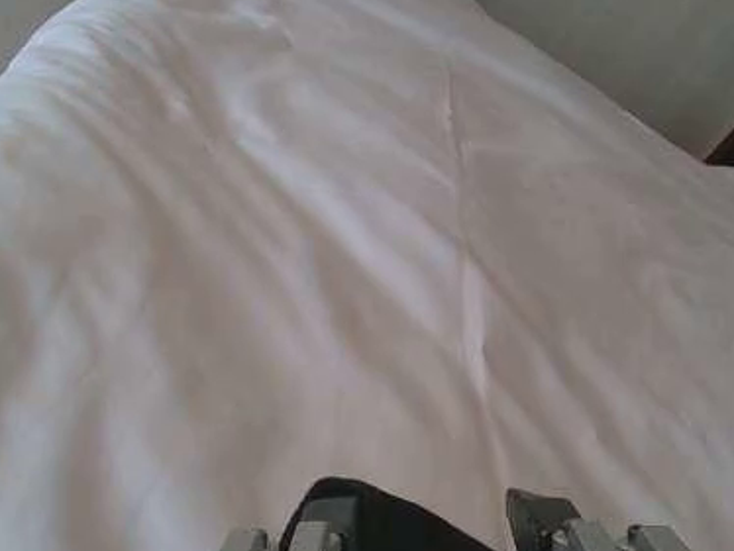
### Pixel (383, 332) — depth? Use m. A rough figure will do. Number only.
0.42

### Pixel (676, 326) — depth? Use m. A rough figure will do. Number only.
0.64

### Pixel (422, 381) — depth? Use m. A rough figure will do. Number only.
0.39

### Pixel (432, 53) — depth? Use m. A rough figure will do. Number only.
0.84

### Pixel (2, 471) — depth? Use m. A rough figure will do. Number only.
0.25

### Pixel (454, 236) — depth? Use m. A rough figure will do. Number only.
0.53

